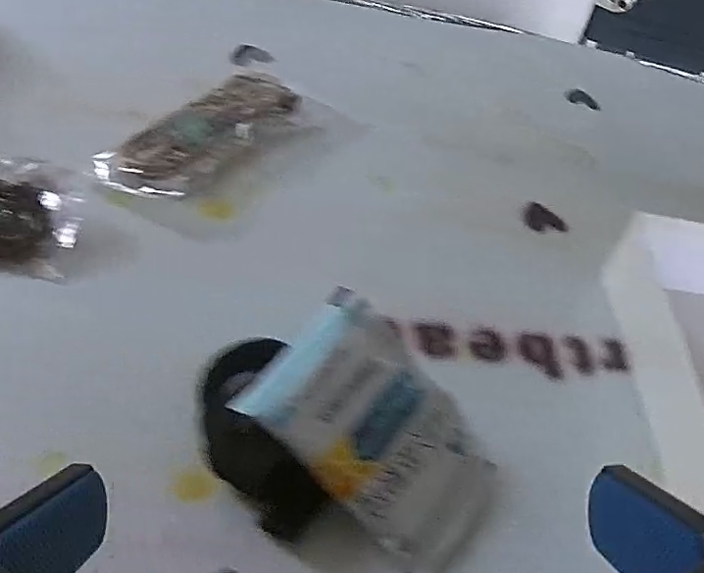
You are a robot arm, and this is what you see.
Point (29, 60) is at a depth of 17.4in.
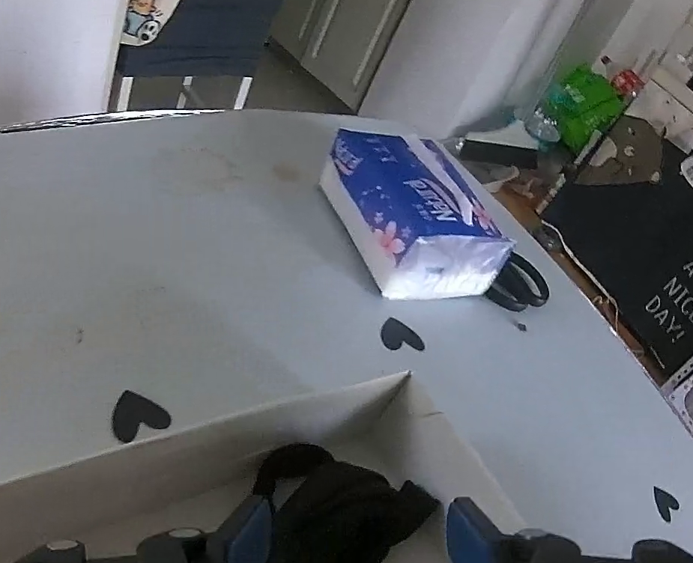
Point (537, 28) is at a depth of 62.3in.
